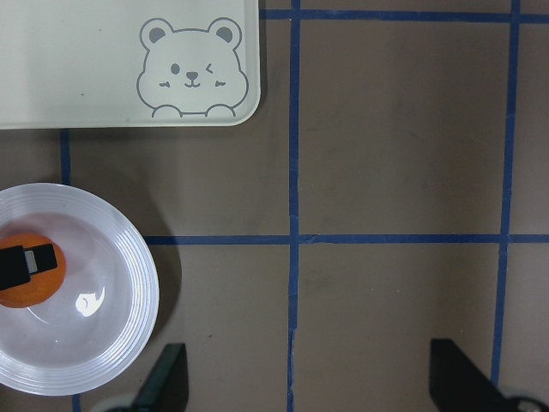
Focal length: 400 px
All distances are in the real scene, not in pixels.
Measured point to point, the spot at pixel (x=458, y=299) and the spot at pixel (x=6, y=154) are 519 mm apart.
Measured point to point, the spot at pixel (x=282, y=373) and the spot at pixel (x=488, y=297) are 250 mm apart.
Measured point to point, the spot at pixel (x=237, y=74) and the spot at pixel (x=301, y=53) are 71 mm apart.
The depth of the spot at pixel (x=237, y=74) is 418 mm.
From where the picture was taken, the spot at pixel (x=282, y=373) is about 454 mm away.
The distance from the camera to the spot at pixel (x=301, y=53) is 421 mm.
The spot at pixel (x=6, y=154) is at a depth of 420 mm.
